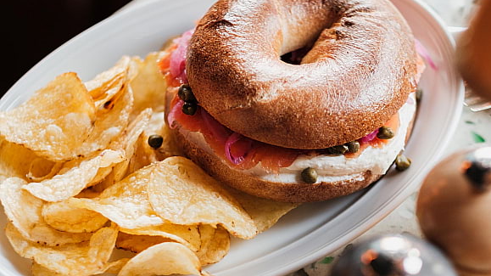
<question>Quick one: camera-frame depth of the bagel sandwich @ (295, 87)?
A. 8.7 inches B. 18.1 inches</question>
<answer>B.</answer>
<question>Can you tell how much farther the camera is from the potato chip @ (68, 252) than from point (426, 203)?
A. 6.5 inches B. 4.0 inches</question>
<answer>B.</answer>
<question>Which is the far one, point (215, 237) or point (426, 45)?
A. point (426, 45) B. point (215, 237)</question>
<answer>A.</answer>
